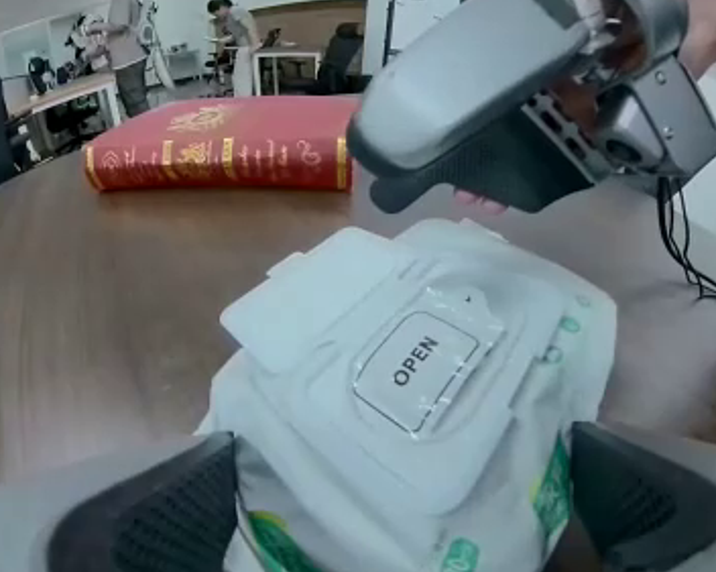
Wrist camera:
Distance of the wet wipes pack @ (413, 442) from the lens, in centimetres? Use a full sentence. The wet wipes pack @ (413, 442) appears at a camera distance of 8.0 cm.
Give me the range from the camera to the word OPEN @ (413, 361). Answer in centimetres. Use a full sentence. Relative to the camera, the word OPEN @ (413, 361) sits at a depth of 9.9 cm.
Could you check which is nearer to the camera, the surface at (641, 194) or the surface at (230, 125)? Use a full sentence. Checking the surface at (641, 194) against the surface at (230, 125), the one with less depth is the surface at (230, 125).
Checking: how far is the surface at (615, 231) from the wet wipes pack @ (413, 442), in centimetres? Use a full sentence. Between the surface at (615, 231) and the wet wipes pack @ (413, 442), the distance is 32.3 cm.
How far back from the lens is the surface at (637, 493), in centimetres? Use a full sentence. The depth of the surface at (637, 493) is 4.8 cm.
